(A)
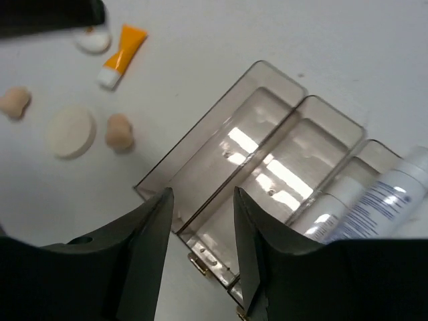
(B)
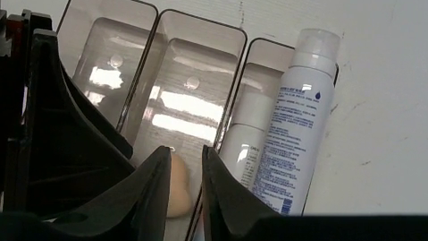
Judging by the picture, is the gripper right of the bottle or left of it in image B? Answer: left
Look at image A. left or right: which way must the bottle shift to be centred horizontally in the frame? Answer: left
